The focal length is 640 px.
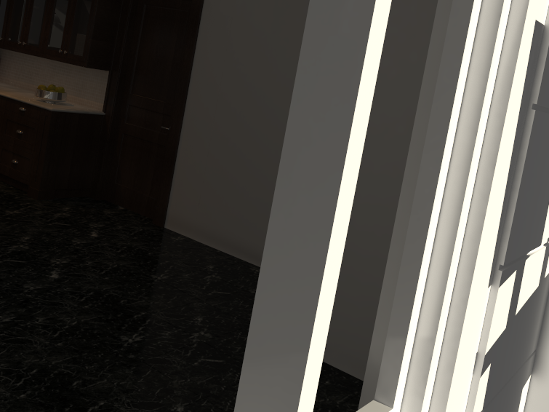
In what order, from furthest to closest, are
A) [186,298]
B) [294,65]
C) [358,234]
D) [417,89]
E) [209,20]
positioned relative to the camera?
[209,20] → [294,65] → [186,298] → [358,234] → [417,89]

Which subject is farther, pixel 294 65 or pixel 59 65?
pixel 59 65

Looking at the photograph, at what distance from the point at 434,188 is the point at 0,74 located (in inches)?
289

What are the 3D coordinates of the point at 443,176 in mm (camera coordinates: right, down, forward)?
(496, -85, 1865)

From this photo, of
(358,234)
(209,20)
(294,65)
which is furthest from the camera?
(209,20)

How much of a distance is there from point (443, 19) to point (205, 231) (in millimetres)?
4235

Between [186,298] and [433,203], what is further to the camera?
[186,298]

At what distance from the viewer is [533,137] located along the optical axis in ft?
6.75

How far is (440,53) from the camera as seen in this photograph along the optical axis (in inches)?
76.3

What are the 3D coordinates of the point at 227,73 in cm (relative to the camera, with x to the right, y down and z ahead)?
(-42, -118, 567)

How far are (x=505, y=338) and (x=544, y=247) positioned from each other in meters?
0.49

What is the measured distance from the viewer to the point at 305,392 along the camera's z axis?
1355 mm

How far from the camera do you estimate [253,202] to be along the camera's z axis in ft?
18.3

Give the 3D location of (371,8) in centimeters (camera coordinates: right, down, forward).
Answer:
(19, -38, 119)

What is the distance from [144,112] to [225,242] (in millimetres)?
1696

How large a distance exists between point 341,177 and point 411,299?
2.57ft

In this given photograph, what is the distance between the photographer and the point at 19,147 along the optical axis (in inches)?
260

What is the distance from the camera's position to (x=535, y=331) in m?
2.88

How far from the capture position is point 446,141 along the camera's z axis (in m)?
1.81

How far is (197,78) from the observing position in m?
5.90

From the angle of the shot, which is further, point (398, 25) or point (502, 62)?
point (398, 25)

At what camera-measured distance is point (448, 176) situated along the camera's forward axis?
1885 mm

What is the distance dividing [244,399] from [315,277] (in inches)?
12.7
